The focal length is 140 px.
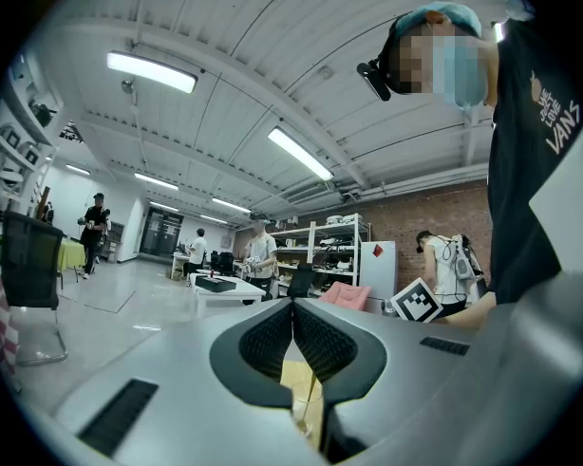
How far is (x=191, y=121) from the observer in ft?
5.700

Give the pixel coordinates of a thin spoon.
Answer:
[313, 380]

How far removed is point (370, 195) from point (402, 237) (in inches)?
44.35

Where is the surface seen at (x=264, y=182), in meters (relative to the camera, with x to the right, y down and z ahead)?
(-0.712, -1.322, 3.606)

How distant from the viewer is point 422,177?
1974 mm

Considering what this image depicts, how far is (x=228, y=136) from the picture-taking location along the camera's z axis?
2.144m

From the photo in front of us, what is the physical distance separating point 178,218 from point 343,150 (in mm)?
6012

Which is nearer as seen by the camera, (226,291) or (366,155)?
(226,291)

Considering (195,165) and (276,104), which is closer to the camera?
(276,104)

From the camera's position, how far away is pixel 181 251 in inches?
183.43

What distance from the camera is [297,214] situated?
15.811ft

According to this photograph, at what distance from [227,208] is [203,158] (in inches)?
112.82

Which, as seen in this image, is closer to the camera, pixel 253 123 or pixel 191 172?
pixel 253 123

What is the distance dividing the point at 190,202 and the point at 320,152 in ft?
17.035

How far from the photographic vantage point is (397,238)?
2.444m

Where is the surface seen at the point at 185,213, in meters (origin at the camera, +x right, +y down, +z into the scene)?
(-4.219, -0.787, 4.949)

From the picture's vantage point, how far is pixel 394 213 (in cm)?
258.8

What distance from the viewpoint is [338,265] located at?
103.29 inches
